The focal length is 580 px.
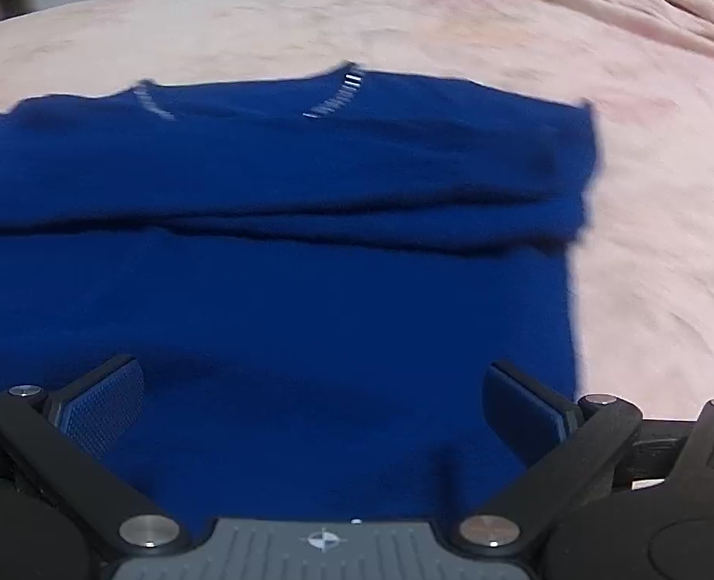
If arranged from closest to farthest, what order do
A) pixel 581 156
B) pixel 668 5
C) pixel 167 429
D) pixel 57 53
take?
pixel 167 429 < pixel 581 156 < pixel 668 5 < pixel 57 53

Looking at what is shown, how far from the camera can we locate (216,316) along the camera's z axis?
0.248 m

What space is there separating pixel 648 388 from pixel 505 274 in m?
0.083

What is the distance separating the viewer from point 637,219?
0.278 metres

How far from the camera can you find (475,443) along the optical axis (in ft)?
0.641

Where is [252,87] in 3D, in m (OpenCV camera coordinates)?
(-0.082, -0.160, 0.432)

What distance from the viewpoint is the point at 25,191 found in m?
0.328

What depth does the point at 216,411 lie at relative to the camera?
0.679ft

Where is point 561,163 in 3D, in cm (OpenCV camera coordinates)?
(11.3, -6.7, 29.8)

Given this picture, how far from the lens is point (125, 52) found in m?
0.542

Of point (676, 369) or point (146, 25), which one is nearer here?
point (676, 369)

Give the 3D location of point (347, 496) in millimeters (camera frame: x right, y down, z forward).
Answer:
(-3, 69, 183)

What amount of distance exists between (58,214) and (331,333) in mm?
187

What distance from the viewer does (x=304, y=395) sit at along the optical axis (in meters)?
0.213

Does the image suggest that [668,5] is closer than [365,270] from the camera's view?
No

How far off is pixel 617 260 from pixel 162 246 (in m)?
0.228

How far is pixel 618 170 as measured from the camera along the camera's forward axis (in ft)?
1.022

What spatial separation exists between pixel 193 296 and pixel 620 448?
0.701ft

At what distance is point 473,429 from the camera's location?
200mm

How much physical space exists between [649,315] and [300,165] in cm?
20.0

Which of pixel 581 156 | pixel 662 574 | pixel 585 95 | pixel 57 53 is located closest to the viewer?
pixel 662 574

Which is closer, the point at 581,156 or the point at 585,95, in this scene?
the point at 581,156

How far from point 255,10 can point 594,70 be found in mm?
400
